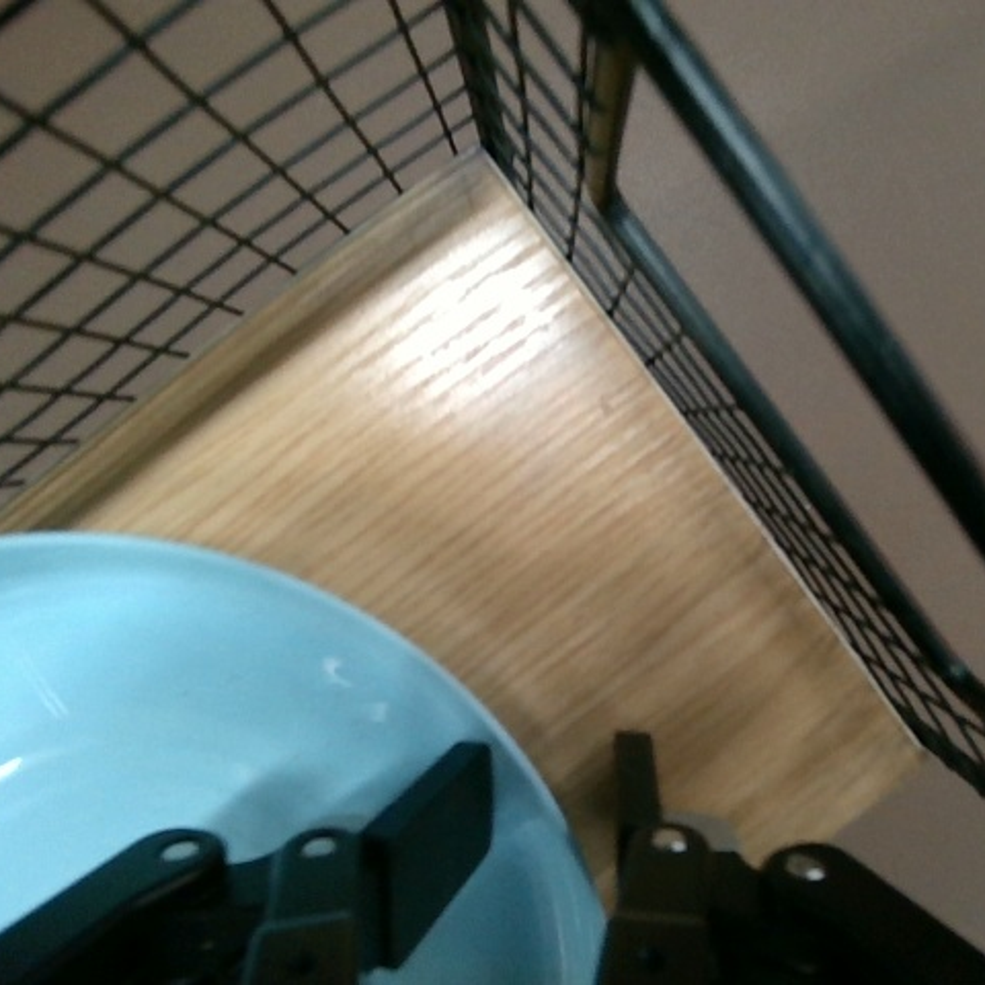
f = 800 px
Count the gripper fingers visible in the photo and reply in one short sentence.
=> There are two gripper fingers visible.
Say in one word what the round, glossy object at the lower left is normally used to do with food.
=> Serving
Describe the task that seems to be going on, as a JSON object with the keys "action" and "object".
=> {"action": "grasping or placing", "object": "light blue dish"}
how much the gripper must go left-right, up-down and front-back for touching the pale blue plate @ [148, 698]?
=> Left by 7.4 cm, then up by 2.4 cm, then back by 1.4 cm.
